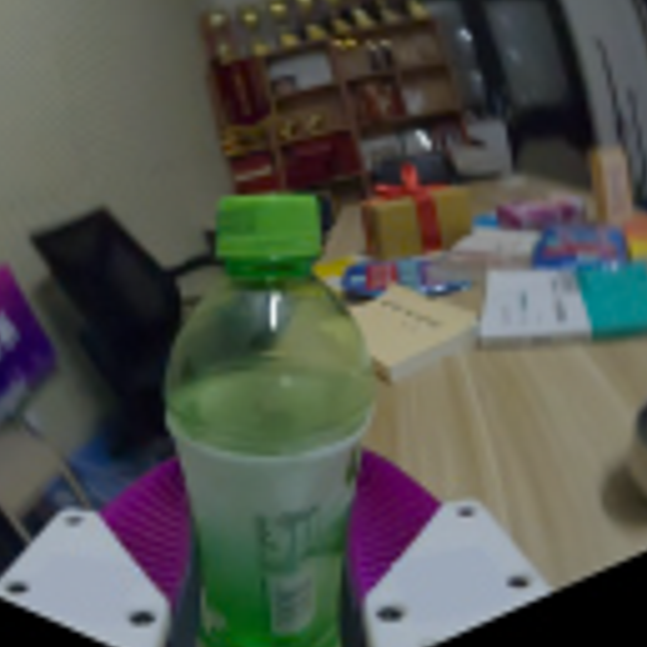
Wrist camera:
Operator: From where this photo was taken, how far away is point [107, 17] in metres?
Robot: ~1.60m
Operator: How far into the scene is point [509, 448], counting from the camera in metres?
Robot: ~0.33m
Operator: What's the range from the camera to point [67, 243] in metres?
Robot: ~1.21m
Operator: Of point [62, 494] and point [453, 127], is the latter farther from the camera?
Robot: yes
